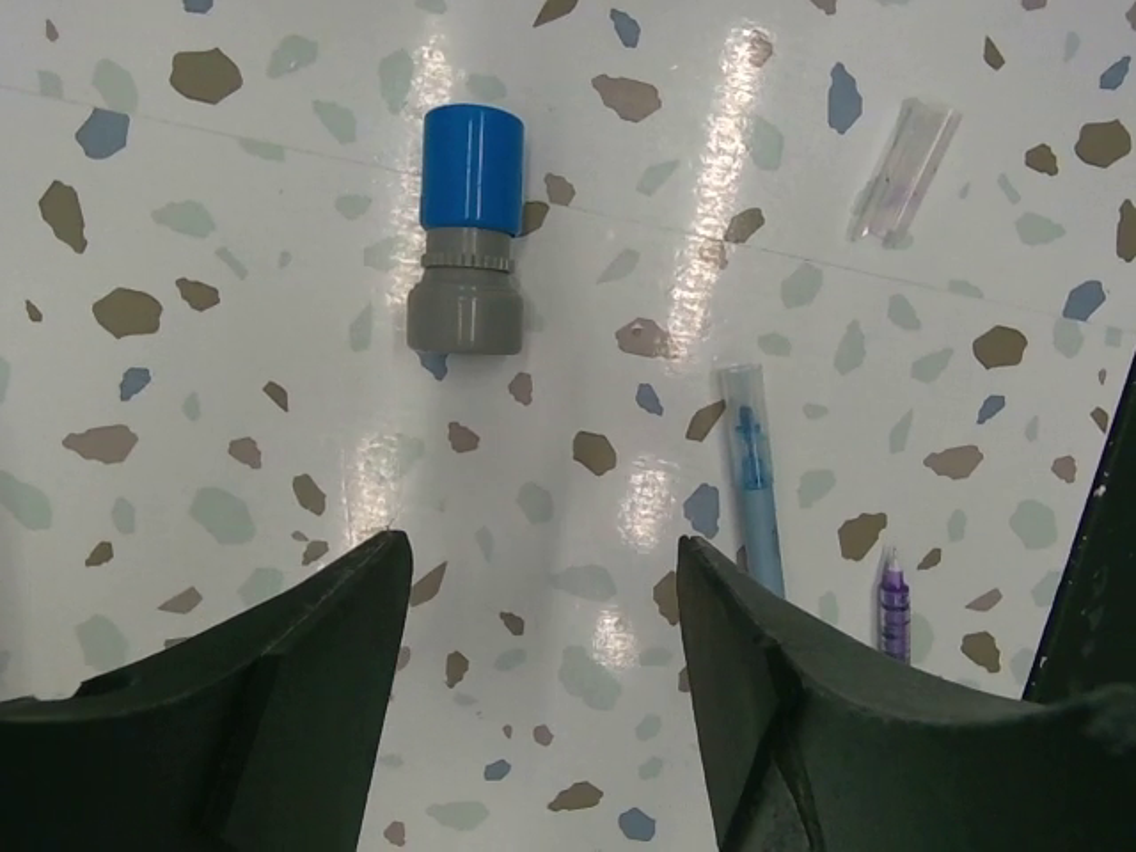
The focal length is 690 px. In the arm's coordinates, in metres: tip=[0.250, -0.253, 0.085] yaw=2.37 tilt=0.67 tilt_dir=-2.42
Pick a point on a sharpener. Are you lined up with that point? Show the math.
Sharpener: at (465, 233)
Where the gripper would land, going straight down: (537, 466)
Offset right in the picture ≈ -0.019 m
Offset up in the picture ≈ 0.070 m
Picture right, in the arm's axes = (cos(yaw), sin(yaw)) = (cos(2.37), sin(2.37)) = (-0.717, 0.697)
Picture up, in the arm's axes = (-sin(yaw), cos(yaw)) = (-0.697, -0.717)
Move = offset right * picture right + offset up * picture up = -0.019 * (-0.717, 0.697) + 0.070 * (-0.697, -0.717) = (-0.035, -0.063) m
Goal = tip + move = (0.250, -0.253) + (-0.035, -0.063) = (0.215, -0.316) m
Distance to move = sqrt((-0.035)^2 + (-0.063)^2) = 0.072 m
Lined up (within 0.02 m)? 0.072 >= 0.02, so no
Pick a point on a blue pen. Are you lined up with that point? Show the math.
Blue pen: at (755, 481)
Where the gripper would land, going straight down: (537, 466)
Offset right in the picture ≈ 0.069 m
Offset up in the picture ≈ -0.003 m
Picture right, in the arm's axes = (cos(yaw), sin(yaw)) = (cos(2.37), sin(2.37)) = (-0.717, 0.697)
Picture up, in the arm's axes = (-sin(yaw), cos(yaw)) = (-0.697, -0.717)
Move = offset right * picture right + offset up * picture up = 0.069 * (-0.717, 0.697) + (-0.003) * (-0.697, -0.717) = (-0.047, 0.050) m
Goal = tip + move = (0.250, -0.253) + (-0.047, 0.050) = (0.203, -0.203) m
Distance to move = sqrt((-0.047)^2 + 0.050^2) = 0.069 m
Lined up (within 0.02 m)? 0.069 >= 0.02, so no
